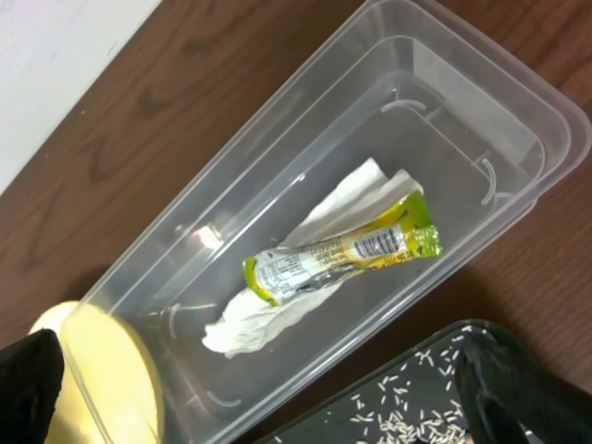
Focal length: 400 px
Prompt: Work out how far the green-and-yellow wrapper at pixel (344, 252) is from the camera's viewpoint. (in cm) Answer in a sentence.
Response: The green-and-yellow wrapper at pixel (344, 252) appears at a camera distance of 25.3 cm.

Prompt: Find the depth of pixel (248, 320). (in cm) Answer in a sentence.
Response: Pixel (248, 320) is at a depth of 30.4 cm.

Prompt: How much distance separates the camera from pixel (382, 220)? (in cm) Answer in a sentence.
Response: From the look of it, pixel (382, 220) is 24.8 cm from the camera.

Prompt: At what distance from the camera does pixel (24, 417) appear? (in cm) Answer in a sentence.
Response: The distance between the camera and pixel (24, 417) comes out to 7.7 cm.

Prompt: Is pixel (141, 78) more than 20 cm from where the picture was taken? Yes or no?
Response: yes

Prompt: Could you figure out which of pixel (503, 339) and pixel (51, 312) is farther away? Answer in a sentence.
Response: Measured from the camera, the farther of pixel (503, 339) and pixel (51, 312) is pixel (51, 312).

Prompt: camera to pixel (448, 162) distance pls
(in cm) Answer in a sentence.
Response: In camera coordinates, pixel (448, 162) has a depth of 29.5 cm.

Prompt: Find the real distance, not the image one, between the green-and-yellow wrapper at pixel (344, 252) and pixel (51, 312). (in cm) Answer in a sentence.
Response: A string stretched from the green-and-yellow wrapper at pixel (344, 252) to pixel (51, 312) would measure 32.8 cm.

